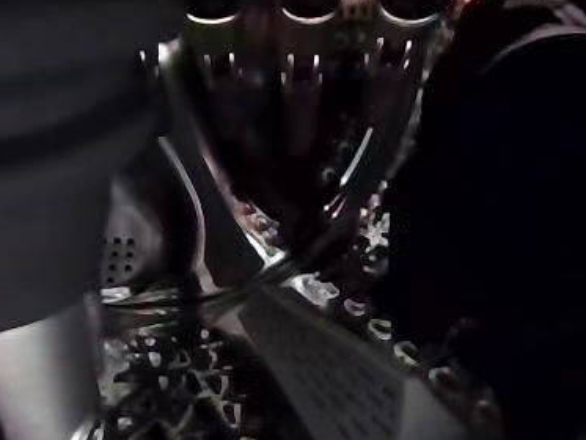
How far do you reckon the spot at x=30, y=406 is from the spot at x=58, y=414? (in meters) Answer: 0.006 meters
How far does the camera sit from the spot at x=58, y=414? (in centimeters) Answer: 8.3 centimeters
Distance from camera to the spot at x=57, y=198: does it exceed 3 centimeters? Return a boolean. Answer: true
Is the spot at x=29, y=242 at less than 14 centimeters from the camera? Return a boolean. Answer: true
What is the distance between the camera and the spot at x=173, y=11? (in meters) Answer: 0.067 meters
